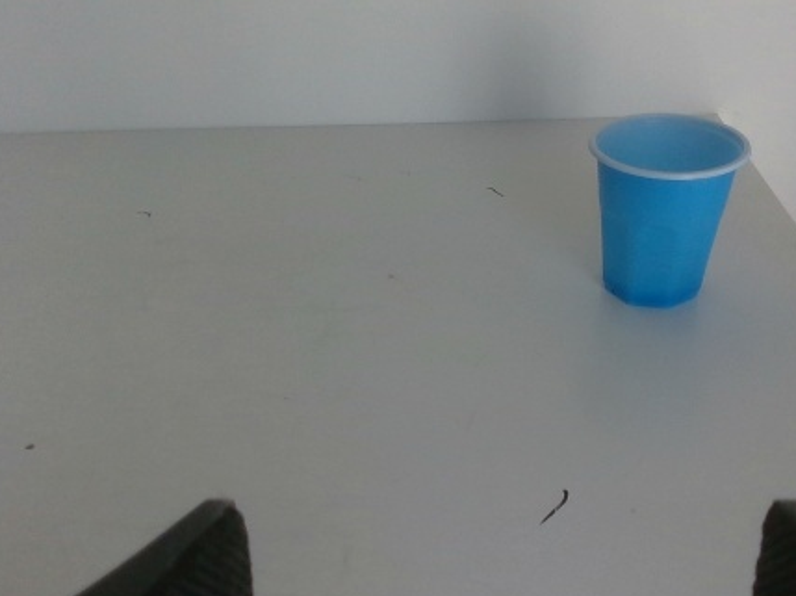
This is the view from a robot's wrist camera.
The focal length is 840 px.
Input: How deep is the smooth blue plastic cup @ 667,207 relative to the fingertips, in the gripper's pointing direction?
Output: 275 millimetres
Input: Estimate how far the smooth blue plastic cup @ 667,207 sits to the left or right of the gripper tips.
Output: 85 millimetres to the right
